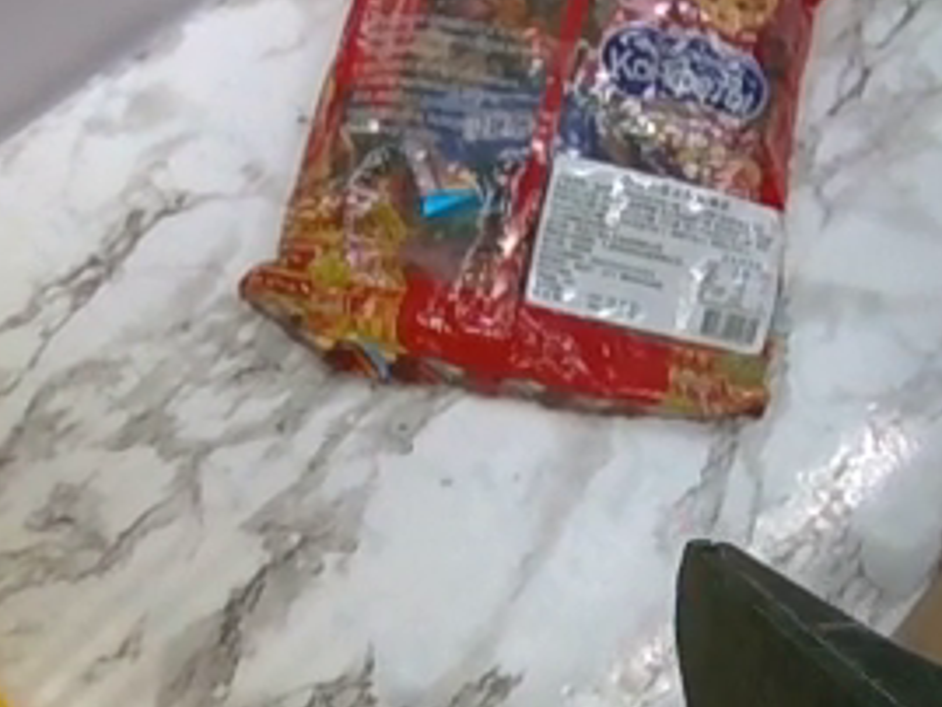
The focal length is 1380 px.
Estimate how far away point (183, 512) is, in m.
0.557
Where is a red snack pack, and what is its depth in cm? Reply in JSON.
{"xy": [541, 183], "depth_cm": 54.5}
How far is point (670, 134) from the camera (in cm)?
54.9
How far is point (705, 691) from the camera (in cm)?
13.9
